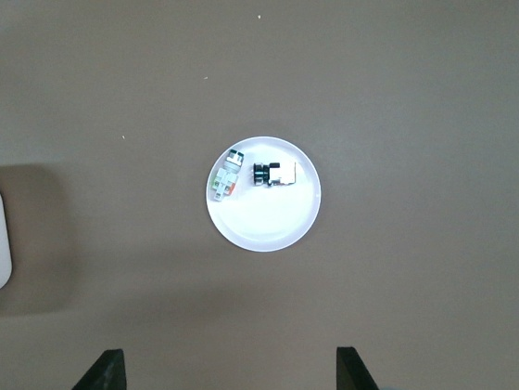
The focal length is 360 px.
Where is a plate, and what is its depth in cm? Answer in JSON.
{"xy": [263, 218], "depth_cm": 59.5}
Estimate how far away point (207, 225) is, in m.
0.600
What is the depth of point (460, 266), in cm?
59.2
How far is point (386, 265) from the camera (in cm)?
59.5
